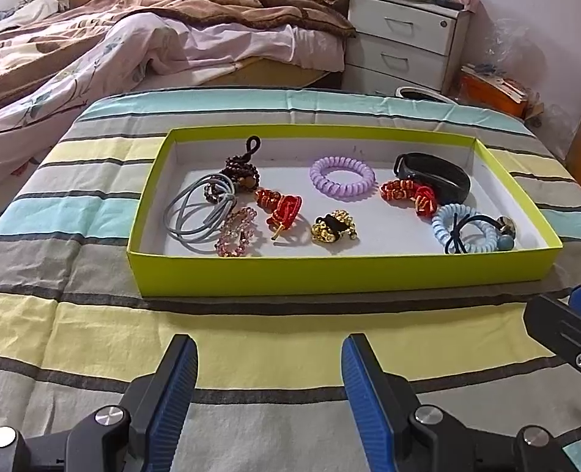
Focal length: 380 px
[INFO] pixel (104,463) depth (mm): 57
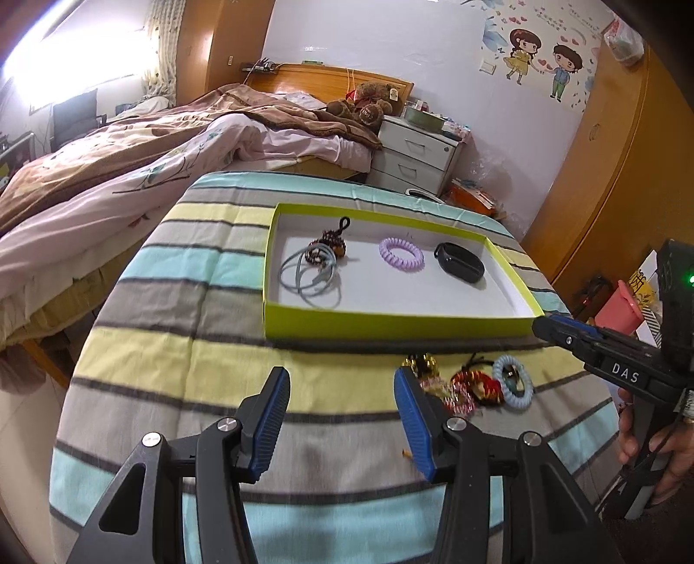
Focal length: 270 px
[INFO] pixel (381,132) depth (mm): 1129
